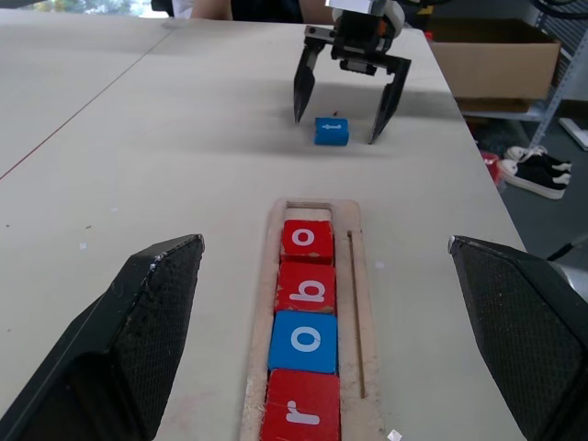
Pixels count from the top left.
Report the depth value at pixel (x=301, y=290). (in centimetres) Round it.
Approximately 20 centimetres
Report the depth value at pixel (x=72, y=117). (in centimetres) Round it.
Approximately 36 centimetres
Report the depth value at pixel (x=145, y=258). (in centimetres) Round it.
Approximately 8 centimetres
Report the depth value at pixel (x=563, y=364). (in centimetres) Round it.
Approximately 6 centimetres
